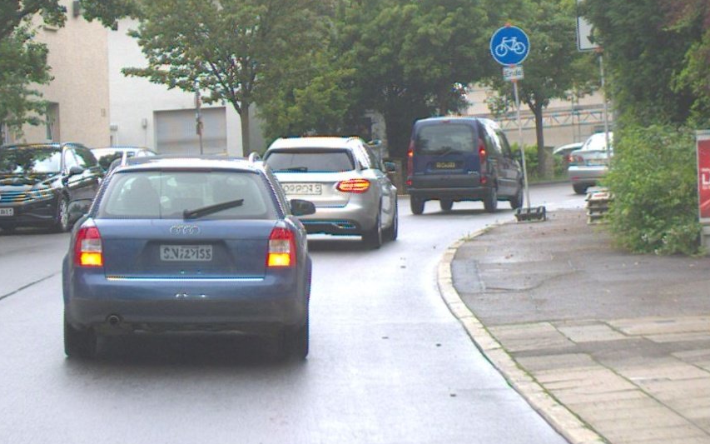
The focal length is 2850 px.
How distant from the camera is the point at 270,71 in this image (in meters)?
67.4

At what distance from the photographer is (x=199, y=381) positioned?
707 inches

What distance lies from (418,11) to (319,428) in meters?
62.1

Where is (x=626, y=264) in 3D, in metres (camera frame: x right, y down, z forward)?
(2.77, 0.43, 29.18)

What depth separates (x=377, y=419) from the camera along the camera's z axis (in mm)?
15801

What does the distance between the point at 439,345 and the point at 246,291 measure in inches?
104

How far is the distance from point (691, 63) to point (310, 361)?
15.2m

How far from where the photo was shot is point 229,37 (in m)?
66.1

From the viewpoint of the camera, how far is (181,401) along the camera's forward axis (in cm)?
1680

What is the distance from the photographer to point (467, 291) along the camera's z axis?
26.9 m

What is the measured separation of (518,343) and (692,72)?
44.3 ft

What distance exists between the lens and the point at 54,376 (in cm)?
1834

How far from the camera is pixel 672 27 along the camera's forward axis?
33.7 m

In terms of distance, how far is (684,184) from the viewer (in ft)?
102

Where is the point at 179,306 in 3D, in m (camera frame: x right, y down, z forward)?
(-1.16, 0.55, 18.85)

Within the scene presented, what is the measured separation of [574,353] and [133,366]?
3.07 m

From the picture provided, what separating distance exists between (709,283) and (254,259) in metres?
8.41

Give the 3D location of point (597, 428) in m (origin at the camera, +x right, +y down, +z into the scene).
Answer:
(1.28, 1.08, 15.08)
